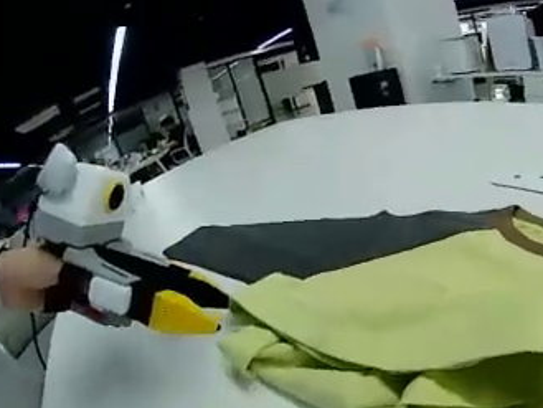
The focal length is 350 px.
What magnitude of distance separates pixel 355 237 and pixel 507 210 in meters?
0.16

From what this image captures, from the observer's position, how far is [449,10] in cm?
252.9

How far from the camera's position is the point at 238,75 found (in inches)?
239.89

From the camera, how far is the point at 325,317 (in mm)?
221

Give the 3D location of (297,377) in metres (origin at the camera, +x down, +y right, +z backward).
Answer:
(0.099, 0.013, -0.181)

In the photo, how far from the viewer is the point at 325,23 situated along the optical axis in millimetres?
2931

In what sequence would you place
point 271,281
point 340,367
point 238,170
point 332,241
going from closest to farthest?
point 340,367 < point 271,281 < point 332,241 < point 238,170

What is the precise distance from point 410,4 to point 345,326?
2.95 metres

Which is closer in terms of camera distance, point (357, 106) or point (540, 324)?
point (540, 324)

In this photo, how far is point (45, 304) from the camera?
0.23 meters

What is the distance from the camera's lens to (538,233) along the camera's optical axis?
0.23m

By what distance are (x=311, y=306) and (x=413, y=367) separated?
0.11m

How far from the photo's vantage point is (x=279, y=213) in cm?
49.6

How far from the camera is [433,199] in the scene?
0.37 m

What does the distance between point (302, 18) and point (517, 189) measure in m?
3.48

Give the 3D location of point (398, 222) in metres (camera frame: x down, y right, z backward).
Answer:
(0.017, 0.129, -0.340)

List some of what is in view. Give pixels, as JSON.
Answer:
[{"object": "table", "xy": [354, 156]}]

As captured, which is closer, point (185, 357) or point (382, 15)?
point (185, 357)
